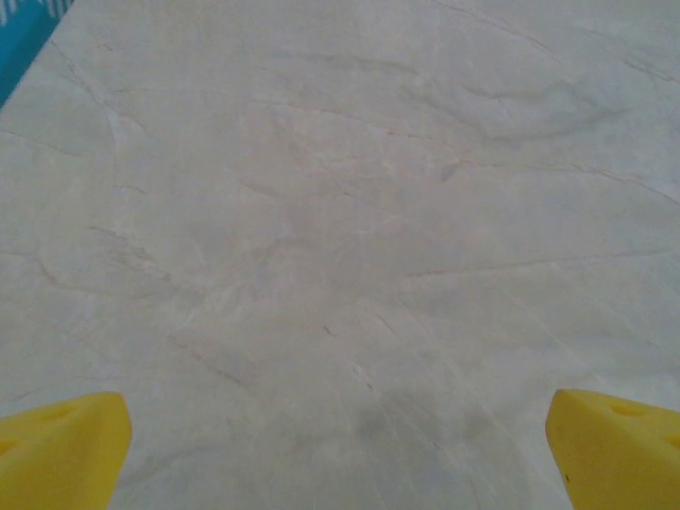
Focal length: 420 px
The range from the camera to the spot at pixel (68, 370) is 0.172m.
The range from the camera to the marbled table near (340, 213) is 0.185m.
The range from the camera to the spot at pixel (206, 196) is 0.196m.
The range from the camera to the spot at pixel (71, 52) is 0.244m.
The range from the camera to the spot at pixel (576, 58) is 0.200m.
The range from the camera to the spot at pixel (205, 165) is 0.204m.
